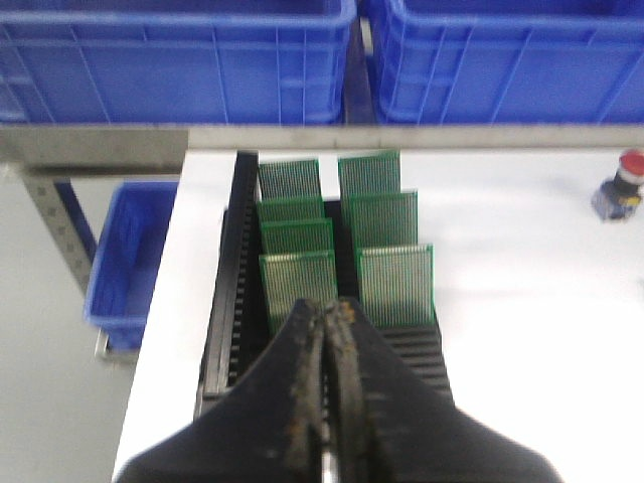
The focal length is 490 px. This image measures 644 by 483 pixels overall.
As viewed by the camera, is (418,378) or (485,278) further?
(485,278)

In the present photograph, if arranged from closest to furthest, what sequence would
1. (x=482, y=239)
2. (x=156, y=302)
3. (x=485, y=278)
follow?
(x=156, y=302), (x=485, y=278), (x=482, y=239)

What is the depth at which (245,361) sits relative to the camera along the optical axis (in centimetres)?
34.0

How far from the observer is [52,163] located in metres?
0.638

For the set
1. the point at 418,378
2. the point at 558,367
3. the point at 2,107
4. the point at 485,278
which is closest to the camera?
the point at 418,378

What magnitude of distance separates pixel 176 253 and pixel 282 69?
22.7 centimetres

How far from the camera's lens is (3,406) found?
110.7cm

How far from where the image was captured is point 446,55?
53.5 cm

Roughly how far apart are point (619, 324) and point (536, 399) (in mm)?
121

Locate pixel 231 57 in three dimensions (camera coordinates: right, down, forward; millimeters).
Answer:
(-97, -172, 529)

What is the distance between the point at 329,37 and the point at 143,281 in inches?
30.02

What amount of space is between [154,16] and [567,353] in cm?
49.5

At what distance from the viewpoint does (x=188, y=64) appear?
21.05 inches

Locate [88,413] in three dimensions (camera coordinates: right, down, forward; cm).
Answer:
(-52.0, 42.9, 110.1)

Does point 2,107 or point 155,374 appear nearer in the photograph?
point 155,374

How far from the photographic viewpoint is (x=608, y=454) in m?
0.375

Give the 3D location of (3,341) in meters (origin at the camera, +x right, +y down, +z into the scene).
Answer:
(-0.782, 0.300, 1.217)

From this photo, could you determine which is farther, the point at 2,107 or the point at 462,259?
the point at 2,107

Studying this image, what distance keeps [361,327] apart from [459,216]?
47.0cm

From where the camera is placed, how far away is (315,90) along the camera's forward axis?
1.865 ft

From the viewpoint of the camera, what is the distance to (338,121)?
616mm

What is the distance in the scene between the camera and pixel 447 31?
509 millimetres

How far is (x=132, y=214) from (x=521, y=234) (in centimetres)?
84.4
